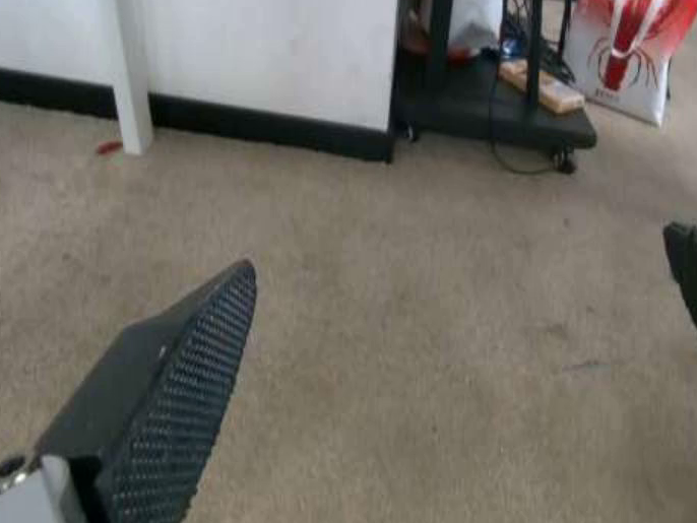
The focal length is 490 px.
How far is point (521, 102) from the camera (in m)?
1.018
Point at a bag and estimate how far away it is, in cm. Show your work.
Location: (640, 0)
Opposite edges: (574, 8), (677, 45)
Span in the image = √((677 − 574)² + (45 − 8)²) = 109 px
True span ≈ 25.4 cm
Depth = focal length × true span ÷ span in the image = 490 × 25.4 ÷ 109 = 114.2 cm
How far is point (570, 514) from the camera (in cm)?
48.2
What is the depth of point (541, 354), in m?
0.631
